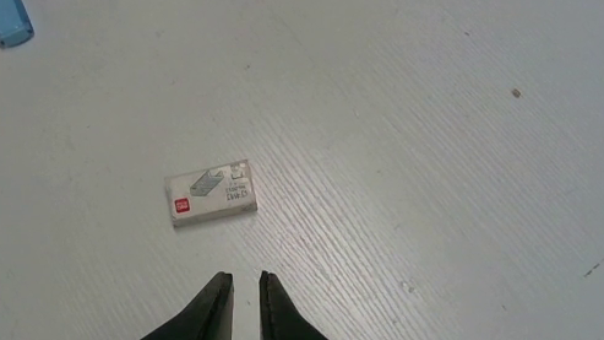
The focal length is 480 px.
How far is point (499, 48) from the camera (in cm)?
33.8
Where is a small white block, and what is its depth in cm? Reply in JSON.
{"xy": [221, 190], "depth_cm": 30.2}
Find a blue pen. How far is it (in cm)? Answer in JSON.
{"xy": [9, 19], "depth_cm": 33.7}
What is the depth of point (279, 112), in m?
0.33
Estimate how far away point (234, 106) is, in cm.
33.1
